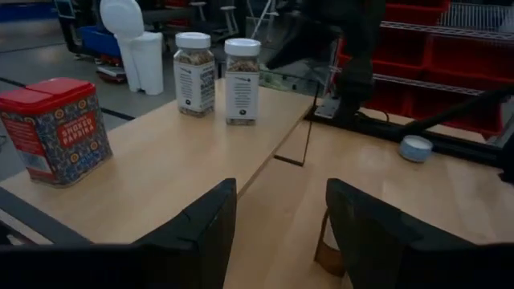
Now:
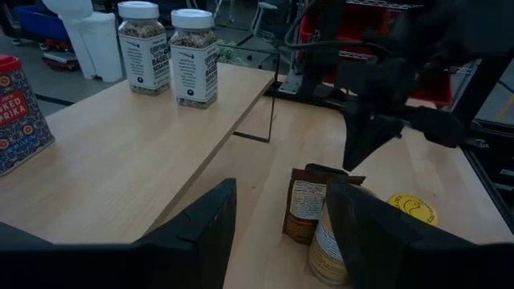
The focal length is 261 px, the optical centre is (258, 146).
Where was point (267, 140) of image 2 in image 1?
[302, 163]
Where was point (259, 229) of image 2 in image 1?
[290, 255]
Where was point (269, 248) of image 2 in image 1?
[300, 276]
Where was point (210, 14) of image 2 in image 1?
[257, 43]
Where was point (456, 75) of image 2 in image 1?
[508, 103]
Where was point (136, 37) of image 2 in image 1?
[188, 64]
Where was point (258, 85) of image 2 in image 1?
[298, 109]
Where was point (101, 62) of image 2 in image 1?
[146, 76]
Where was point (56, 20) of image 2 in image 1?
[112, 39]
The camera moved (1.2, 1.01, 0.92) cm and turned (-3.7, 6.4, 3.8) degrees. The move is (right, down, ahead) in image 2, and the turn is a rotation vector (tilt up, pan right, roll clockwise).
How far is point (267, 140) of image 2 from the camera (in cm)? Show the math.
In image 1: (302, 163)
Lens distortion: small
With the camera's turn undone = (302, 163) rotated by (3.7, -6.4, -3.8) degrees = (273, 144)
Parallax in x = 273 − 267 = 6 px, too small to triangulate
Estimated depth ≈ 54.8 cm
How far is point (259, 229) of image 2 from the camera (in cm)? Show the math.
In image 1: (290, 255)
Lens distortion: small
With the camera's turn undone = (290, 255) rotated by (3.7, -6.4, -3.8) degrees = (267, 234)
Parallax in x = 267 − 259 = 8 px, too small to triangulate
Estimated depth ≈ 36.3 cm
